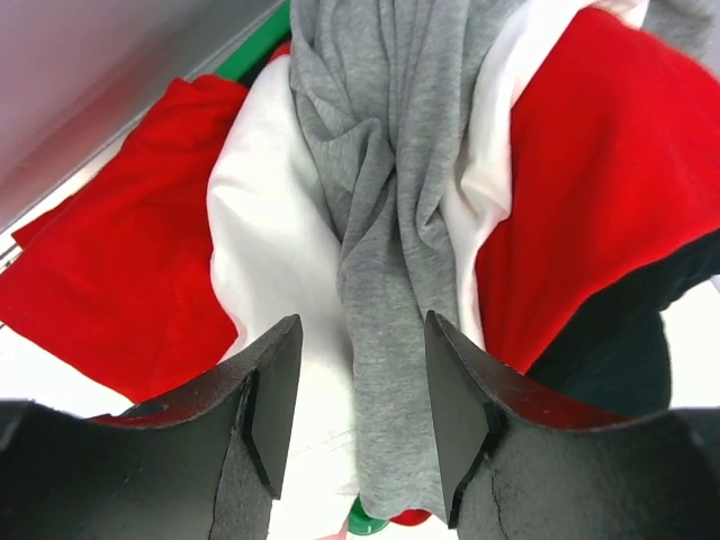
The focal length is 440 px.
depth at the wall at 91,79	226 millimetres
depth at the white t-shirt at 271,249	203 millimetres
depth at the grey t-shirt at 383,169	214 millimetres
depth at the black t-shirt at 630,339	180 millimetres
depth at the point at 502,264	191 millimetres
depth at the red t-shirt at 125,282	213 millimetres
